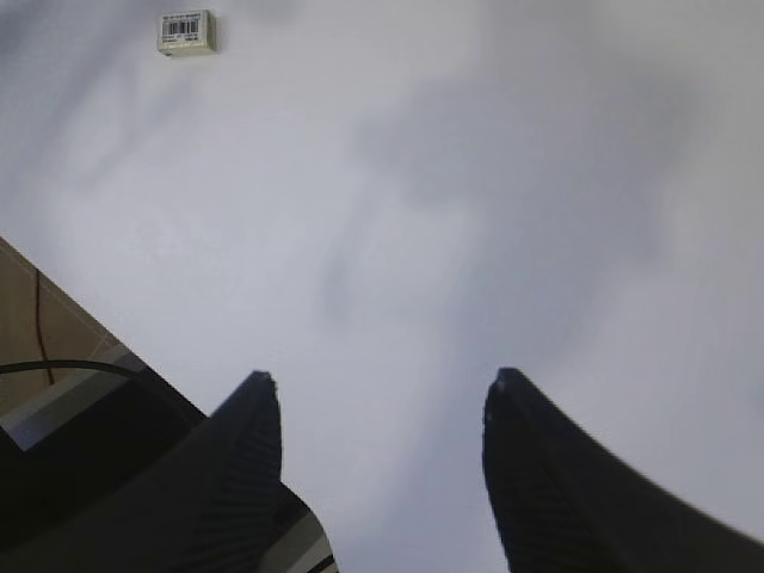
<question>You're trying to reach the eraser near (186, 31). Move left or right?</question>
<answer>left</answer>
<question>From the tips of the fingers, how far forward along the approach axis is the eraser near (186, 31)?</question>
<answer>27.6 cm</answer>
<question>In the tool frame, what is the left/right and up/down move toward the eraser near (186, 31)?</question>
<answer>10.7 cm to the left and 5.4 cm up</answer>
